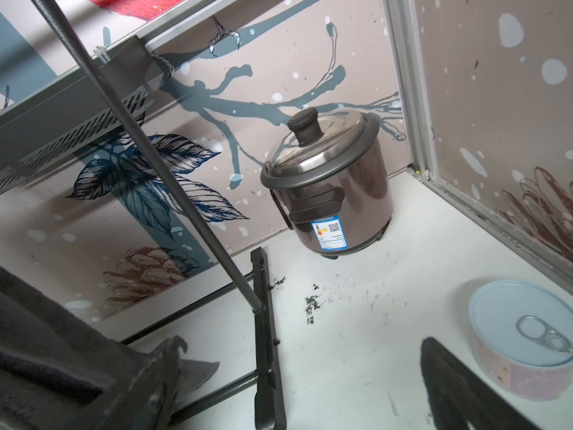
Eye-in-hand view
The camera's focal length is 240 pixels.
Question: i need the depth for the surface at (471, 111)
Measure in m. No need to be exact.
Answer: 0.35m.

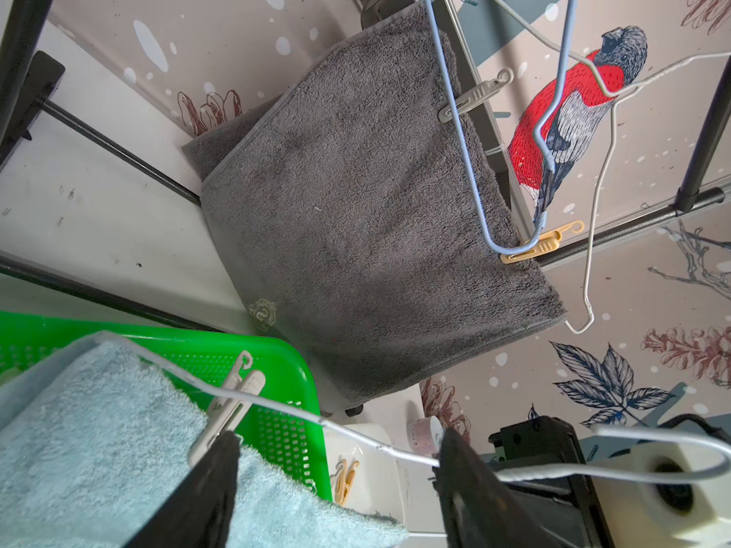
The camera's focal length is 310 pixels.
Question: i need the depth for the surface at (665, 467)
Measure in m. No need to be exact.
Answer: 0.17m.

